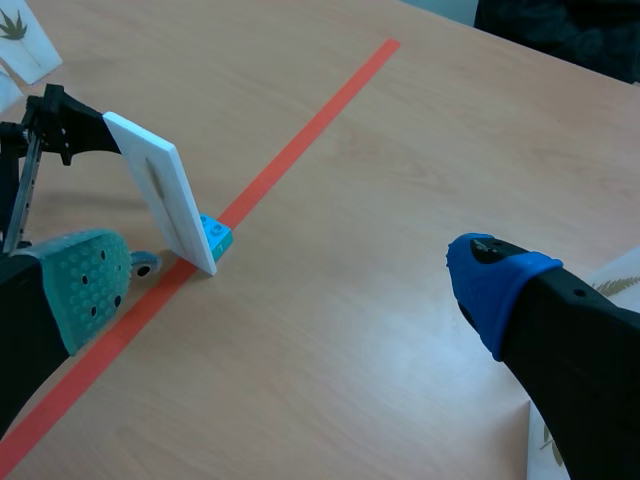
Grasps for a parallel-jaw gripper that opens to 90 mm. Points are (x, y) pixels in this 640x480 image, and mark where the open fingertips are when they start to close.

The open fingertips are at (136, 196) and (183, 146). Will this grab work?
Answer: Yes

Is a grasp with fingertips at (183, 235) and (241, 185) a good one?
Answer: No

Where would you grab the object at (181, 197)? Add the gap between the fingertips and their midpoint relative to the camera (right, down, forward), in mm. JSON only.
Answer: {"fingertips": [[125, 192], [179, 142]], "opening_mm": 49, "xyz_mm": [-110, -46, 248]}

